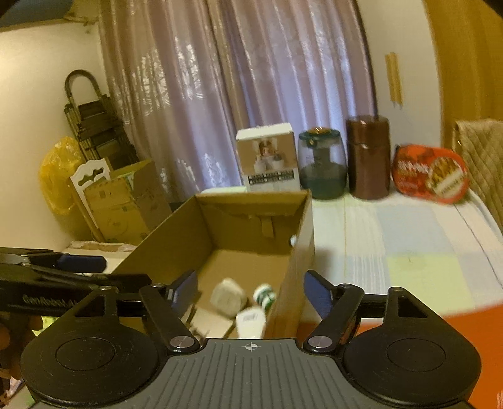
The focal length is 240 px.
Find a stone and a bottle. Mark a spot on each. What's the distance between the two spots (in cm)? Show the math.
Stone: pixel (227, 298), depth ~ 31.9 cm
Bottle: pixel (264, 294), depth ~ 32.1 cm
Gap across the image ~ 5.2 cm
Depth gap = 32.1 - 31.9 = 0.2 cm
Distance = sqrt(gap across the image**2 + depth gap**2) = sqrt(5.2**2 + 0.2**2) = 5.2 cm
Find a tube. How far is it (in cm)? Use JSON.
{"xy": [252, 321], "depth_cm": 29.4}
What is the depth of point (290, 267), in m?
0.216
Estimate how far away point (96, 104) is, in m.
1.427
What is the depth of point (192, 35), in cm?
116.2
